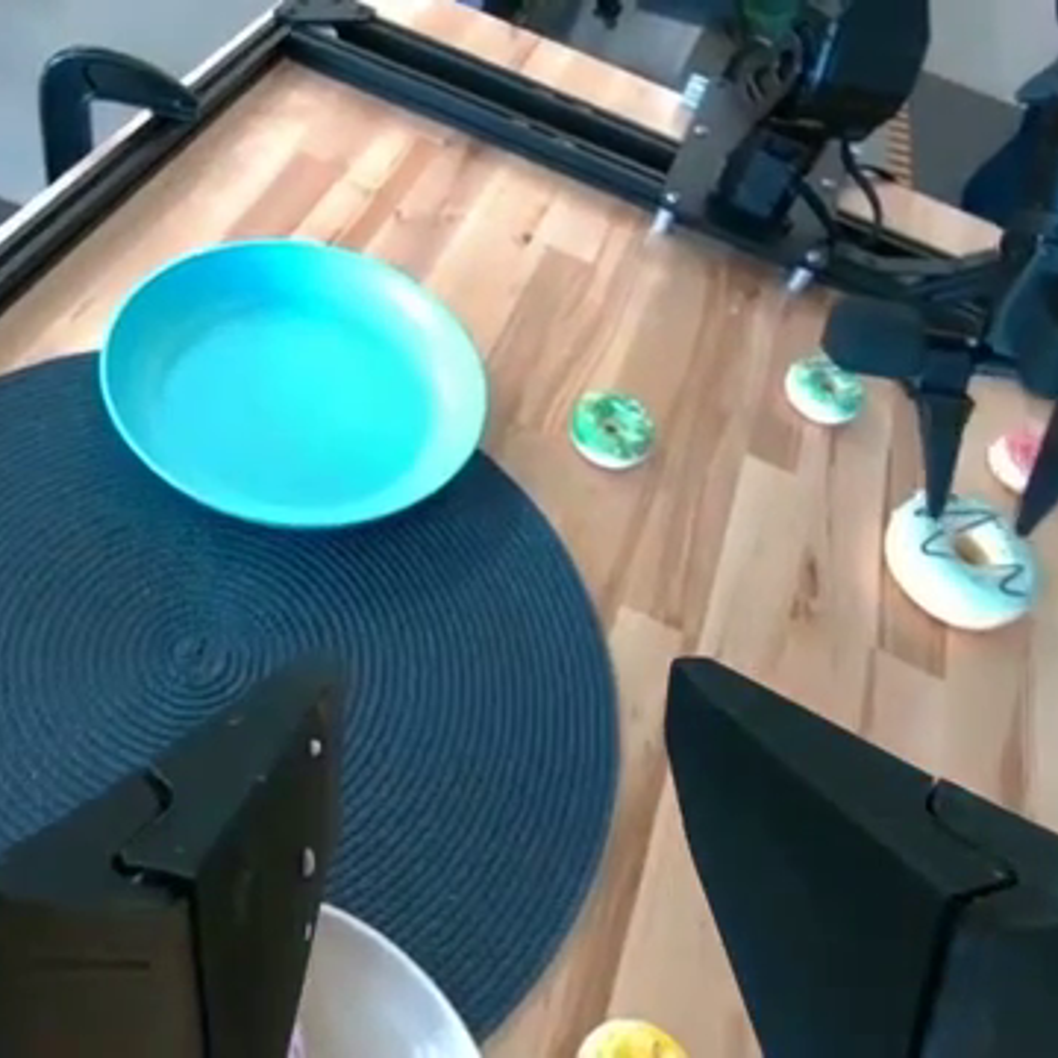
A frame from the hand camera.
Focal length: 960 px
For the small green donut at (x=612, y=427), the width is 5.0 cm.
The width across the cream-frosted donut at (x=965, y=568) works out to 8.6 cm.
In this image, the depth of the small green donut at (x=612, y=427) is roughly 56.0 cm.
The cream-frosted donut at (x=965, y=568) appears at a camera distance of 53.3 cm.
